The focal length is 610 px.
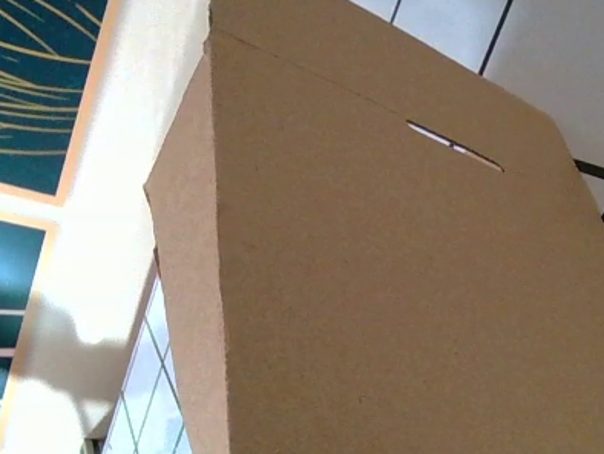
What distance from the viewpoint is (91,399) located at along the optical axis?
82.0cm

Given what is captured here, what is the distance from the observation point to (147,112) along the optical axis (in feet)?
2.410

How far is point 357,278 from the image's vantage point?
0.115 metres

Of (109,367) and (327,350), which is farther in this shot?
(109,367)

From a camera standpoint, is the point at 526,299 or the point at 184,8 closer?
the point at 526,299

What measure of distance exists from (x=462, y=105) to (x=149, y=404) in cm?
52.8

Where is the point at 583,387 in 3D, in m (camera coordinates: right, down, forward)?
(0.068, 0.039, 0.139)

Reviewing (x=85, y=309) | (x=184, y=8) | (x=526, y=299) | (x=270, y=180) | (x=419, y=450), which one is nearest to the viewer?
(x=419, y=450)

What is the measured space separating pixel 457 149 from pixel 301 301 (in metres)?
0.086

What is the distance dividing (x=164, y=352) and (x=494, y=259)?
1.687 feet

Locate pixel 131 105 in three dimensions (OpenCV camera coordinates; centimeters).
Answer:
(-19.2, -13.7, 72.5)

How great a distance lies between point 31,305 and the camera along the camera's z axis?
75.4cm

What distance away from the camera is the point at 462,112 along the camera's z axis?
0.602 ft

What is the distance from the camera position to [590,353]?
149 millimetres

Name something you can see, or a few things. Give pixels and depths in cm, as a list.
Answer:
- box [407, 373]: 10.8 cm

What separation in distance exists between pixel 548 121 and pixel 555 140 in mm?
10

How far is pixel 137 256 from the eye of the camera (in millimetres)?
782

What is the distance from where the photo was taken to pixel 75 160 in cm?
72.2
